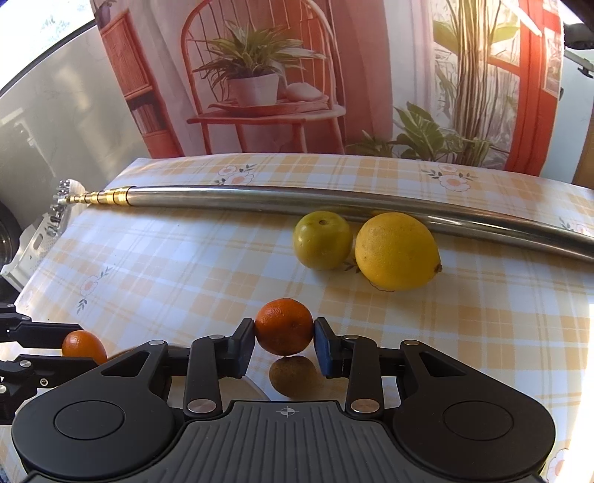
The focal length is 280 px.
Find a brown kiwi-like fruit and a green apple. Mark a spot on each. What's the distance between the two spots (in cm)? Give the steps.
Brown kiwi-like fruit: pixel (291, 375), depth: about 15.6 cm
Green apple: pixel (322, 239), depth: about 20.2 cm
Difference across the image: about 8.7 cm
Depth difference = 20.2 - 15.6 = 4.6 cm
Straight-line distance = sqrt(difference across the image^2 + depth difference^2) = sqrt(8.7^2 + 4.6^2) = 9.8 cm
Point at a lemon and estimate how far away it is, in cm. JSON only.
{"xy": [396, 250], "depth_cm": 17.2}
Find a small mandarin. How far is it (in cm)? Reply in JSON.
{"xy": [283, 326], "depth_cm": 12.2}
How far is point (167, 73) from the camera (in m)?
0.619
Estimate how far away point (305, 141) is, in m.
0.674
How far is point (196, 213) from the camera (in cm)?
31.4
